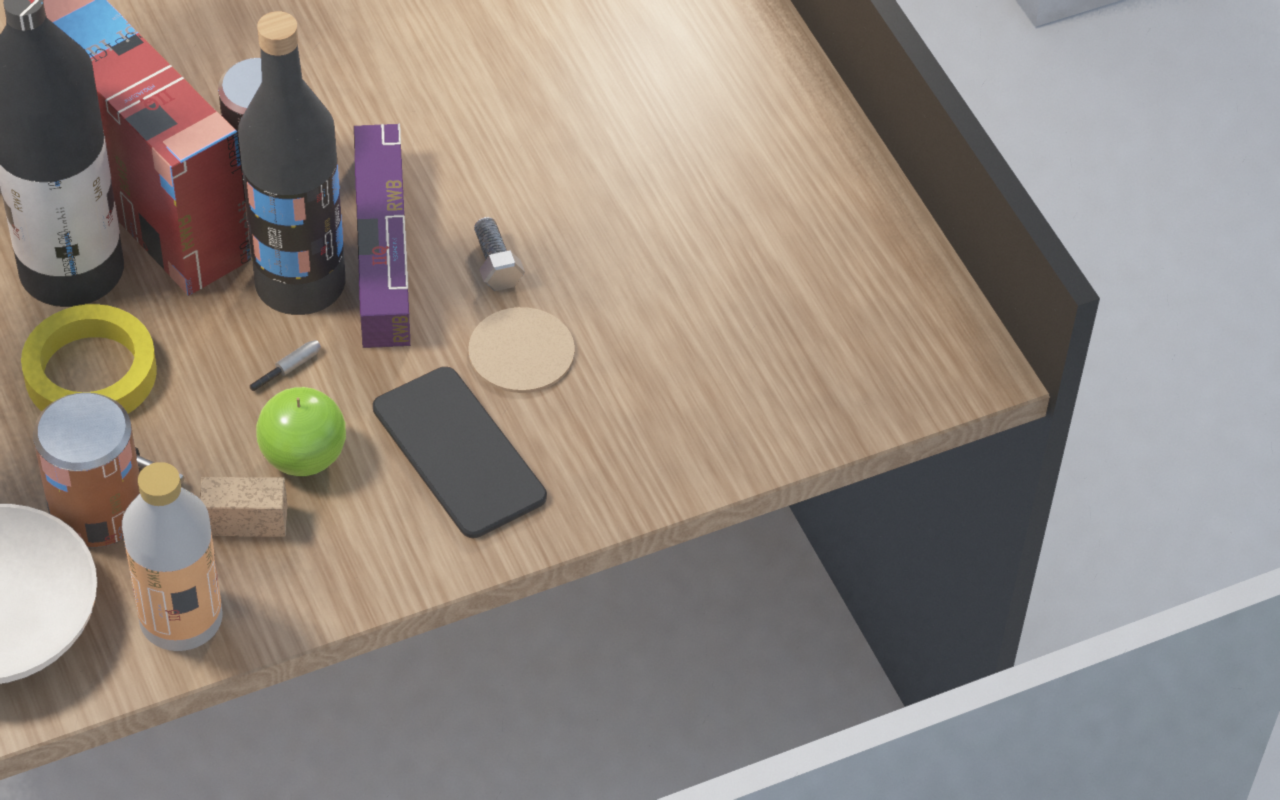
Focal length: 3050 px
viewer distance to the bottle at pixel 291,181 = 2.40 m.
distance camera to pixel 886,30 = 2.59 m.
estimated depth of the phone at pixel 459,452 = 2.44 m.
depth reading for the box at pixel 162,150 = 2.43 m.
pixel 174,199 camera range = 2.45 m.
